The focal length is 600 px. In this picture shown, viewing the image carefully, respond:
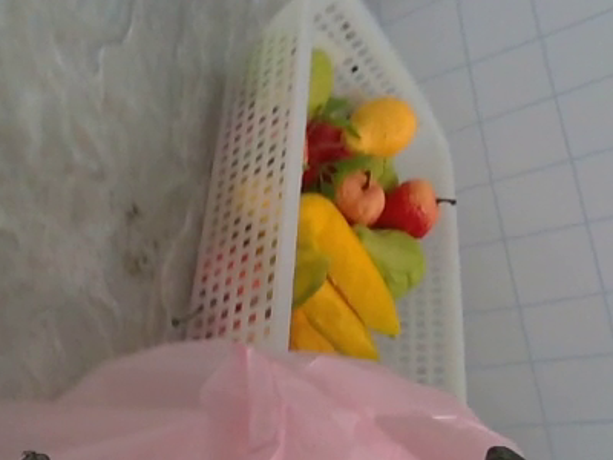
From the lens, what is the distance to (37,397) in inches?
11.09

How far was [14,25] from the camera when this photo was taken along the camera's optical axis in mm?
326

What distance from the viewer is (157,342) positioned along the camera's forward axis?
358 mm

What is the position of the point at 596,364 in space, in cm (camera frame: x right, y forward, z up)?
(31.0, 65.7, -14.4)

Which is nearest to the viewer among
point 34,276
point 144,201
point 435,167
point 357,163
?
point 34,276

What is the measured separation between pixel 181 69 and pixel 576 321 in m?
0.495

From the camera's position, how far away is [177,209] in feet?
1.331

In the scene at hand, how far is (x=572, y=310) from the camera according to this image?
2.204 ft

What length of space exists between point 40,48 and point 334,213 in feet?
0.690

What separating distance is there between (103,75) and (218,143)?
0.100 metres

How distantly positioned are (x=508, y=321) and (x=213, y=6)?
46.7 centimetres

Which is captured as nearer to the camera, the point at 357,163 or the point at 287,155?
the point at 287,155

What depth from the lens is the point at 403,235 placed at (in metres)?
0.522

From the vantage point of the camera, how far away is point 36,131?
32.1cm

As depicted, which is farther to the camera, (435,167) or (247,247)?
(435,167)

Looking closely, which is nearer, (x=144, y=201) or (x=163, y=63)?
(x=144, y=201)

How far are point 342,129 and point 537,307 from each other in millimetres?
343

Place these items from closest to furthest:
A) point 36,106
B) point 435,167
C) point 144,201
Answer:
point 36,106, point 144,201, point 435,167

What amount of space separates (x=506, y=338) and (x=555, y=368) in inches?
2.38

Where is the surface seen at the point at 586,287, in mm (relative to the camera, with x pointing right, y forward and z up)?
(300, 667, -63)

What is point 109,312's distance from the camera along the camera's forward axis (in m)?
0.334

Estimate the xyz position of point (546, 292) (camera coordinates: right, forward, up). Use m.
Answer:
(0.266, 0.686, -0.070)

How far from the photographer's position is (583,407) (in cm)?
66.0
